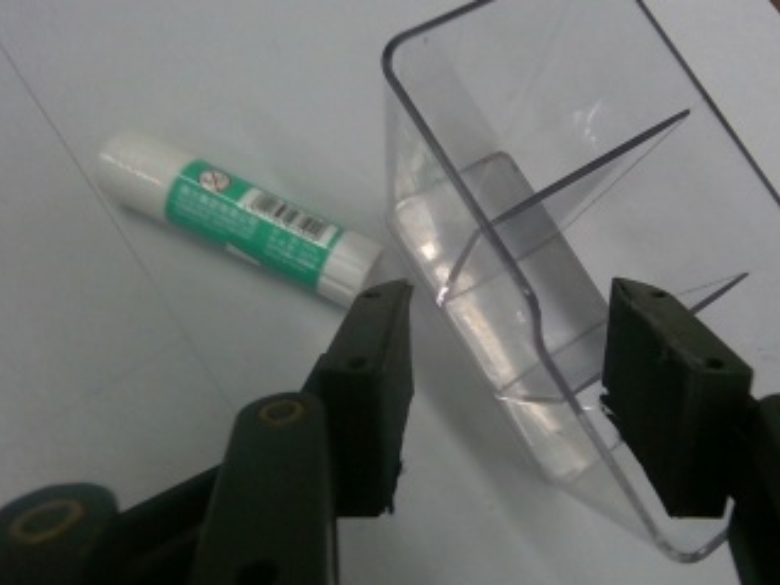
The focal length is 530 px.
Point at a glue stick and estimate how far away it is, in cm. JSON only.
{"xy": [171, 186], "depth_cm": 17.4}
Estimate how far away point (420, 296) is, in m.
0.20
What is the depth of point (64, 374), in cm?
18.2
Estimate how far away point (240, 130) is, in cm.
20.6
